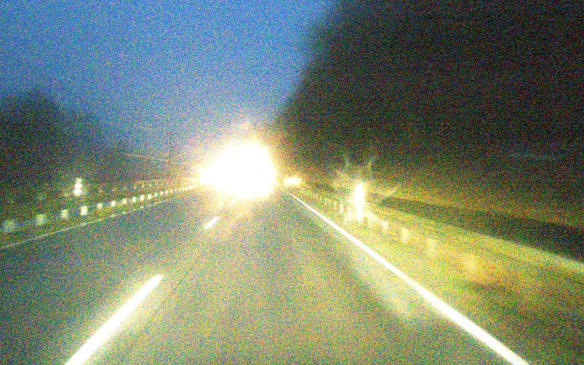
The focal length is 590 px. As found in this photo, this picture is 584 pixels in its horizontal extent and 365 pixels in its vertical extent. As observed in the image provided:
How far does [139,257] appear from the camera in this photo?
10322 millimetres

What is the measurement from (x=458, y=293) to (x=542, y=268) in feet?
4.17

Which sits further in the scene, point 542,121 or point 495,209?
point 542,121

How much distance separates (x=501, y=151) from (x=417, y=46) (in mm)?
15598

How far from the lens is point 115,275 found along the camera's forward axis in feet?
26.7

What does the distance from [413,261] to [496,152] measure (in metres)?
6.11

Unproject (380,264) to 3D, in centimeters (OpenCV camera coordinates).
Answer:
(147, 130, 996)

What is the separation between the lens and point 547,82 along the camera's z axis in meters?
14.6

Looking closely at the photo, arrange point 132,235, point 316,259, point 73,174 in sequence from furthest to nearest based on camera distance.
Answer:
1. point 73,174
2. point 132,235
3. point 316,259

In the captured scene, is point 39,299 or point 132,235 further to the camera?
point 132,235

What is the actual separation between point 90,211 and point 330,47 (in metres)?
19.1

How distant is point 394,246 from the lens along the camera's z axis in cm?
1170

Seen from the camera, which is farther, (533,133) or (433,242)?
(533,133)

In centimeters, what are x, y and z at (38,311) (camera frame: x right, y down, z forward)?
(-263, 128, 614)

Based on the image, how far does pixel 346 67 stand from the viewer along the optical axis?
34.6 m

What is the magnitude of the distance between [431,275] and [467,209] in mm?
4408

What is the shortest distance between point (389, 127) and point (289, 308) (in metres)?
23.5

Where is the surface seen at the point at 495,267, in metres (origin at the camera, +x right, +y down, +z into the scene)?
(3.29, 1.30, 9.72)

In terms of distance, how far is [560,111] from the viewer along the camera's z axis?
13710mm

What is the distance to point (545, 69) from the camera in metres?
16.4

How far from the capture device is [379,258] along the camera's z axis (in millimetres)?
11078

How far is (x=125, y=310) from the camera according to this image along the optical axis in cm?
634

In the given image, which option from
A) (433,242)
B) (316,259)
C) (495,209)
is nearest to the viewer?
(316,259)
